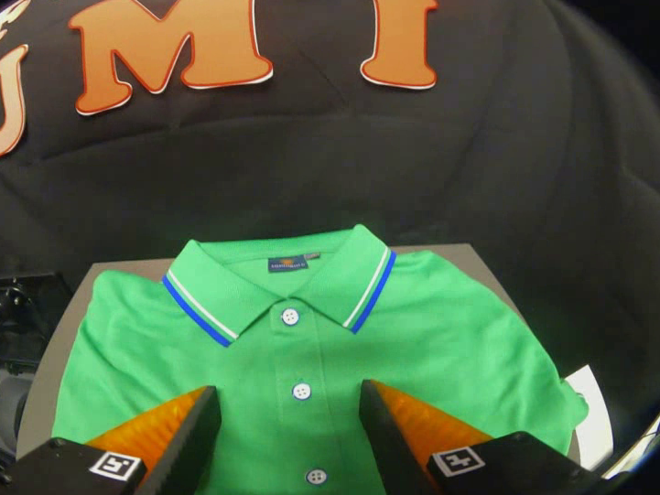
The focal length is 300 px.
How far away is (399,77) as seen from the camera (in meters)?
0.461

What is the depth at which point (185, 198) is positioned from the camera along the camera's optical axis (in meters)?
0.548

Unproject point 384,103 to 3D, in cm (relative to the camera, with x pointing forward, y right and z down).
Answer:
(49.8, 11.5, -31.8)

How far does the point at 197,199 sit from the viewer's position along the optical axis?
1.818ft

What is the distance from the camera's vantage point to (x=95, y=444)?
2.09 inches

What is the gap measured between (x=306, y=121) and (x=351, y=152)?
11.5cm

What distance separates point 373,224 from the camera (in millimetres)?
676

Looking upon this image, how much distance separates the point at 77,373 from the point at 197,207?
49.7cm

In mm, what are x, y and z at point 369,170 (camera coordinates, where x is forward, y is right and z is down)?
(588, 84, -182)

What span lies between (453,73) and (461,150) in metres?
0.207

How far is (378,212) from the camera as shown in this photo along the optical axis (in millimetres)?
659

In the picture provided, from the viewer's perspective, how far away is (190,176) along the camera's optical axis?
20.47 inches

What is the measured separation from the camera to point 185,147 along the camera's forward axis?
1.572 ft

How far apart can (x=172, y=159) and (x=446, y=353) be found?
565mm

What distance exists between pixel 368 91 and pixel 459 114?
212 mm

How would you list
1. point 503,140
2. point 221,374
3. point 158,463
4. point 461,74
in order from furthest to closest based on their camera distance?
point 503,140, point 461,74, point 221,374, point 158,463

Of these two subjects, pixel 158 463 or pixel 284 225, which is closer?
pixel 158 463

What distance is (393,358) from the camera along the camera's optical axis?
16.5cm

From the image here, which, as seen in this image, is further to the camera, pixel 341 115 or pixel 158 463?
pixel 341 115

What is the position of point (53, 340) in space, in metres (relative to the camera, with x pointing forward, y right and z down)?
(0.151, -0.231, 0.088)

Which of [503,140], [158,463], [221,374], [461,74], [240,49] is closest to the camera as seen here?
[158,463]

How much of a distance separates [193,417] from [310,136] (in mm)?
536
